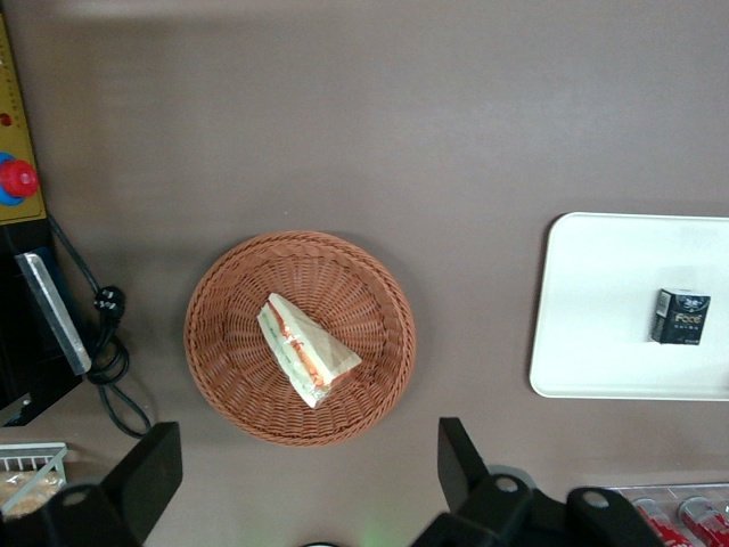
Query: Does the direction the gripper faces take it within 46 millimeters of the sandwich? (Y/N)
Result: N
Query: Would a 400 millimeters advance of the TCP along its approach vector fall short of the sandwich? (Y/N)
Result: N
